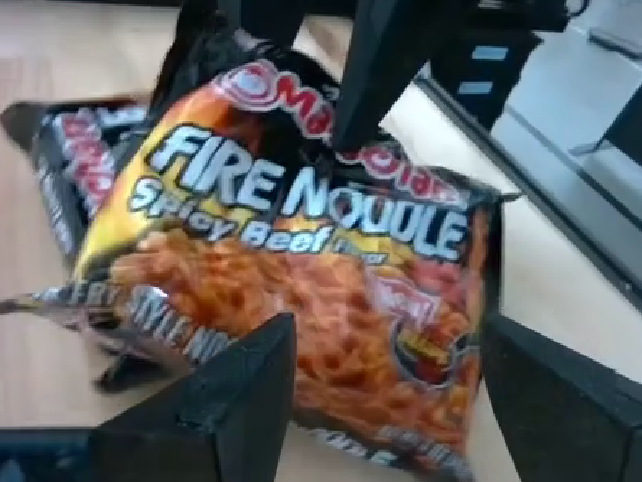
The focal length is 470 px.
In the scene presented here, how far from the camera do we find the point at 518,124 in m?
2.18

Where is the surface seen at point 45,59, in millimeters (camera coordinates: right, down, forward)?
(-154, -101, 271)

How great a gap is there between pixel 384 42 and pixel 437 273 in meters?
0.07

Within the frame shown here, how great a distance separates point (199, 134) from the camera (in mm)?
132

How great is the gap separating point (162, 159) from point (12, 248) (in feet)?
0.30

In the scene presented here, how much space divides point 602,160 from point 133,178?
8.011 feet

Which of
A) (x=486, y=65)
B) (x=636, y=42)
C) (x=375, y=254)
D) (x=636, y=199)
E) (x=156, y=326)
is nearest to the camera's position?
(x=156, y=326)

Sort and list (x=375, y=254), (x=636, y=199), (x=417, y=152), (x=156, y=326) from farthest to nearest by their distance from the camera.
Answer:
(x=636, y=199) → (x=417, y=152) → (x=375, y=254) → (x=156, y=326)

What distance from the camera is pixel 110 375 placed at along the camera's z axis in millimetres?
148

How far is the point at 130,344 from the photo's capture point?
124 millimetres

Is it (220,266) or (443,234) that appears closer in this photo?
(220,266)

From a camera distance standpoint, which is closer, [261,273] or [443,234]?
[261,273]

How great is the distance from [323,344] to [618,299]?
17.4 centimetres

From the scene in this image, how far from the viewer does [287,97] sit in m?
0.15

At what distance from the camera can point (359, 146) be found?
0.15m

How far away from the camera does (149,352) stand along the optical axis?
4.99 inches

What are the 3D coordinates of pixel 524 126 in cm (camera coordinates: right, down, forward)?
(97.2, -54.7, 218.2)

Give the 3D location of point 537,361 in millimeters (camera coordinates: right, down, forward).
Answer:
(37, 21, 77)

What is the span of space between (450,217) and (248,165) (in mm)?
65

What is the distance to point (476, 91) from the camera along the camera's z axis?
1.695 feet

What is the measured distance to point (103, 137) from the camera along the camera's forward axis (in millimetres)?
181

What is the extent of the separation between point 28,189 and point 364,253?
5.85 inches

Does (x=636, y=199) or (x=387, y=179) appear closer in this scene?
(x=387, y=179)
